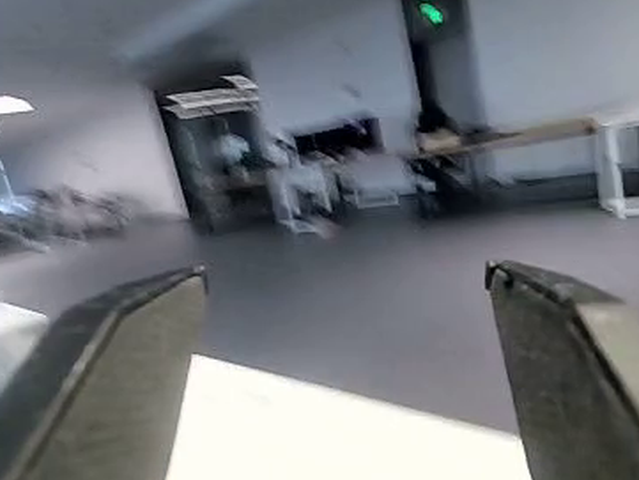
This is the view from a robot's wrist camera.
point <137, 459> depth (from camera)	3 inches.
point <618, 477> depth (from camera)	2 inches.
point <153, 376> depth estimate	3 inches.
